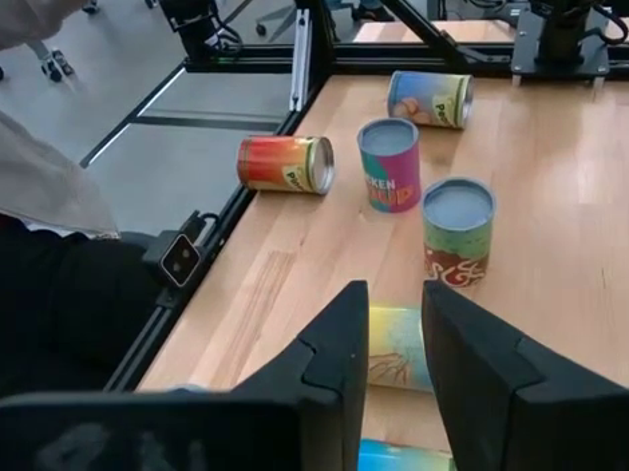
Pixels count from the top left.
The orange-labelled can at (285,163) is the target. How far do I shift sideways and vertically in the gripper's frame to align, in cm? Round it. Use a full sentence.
The in-plane displacement from the gripper axis to the orange-labelled can at (285,163) amounts to 9 centimetres to the left and 5 centimetres down.
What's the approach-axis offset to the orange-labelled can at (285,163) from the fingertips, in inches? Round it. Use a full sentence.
The forward distance from the fingertips along the approach axis to the orange-labelled can at (285,163) is 16 inches.
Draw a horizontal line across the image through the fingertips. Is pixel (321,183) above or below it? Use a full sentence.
In the image, pixel (321,183) is above the fingertips.
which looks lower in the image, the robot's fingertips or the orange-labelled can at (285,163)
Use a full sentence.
In the image, the robot's fingertips appear lower than the orange-labelled can at (285,163).
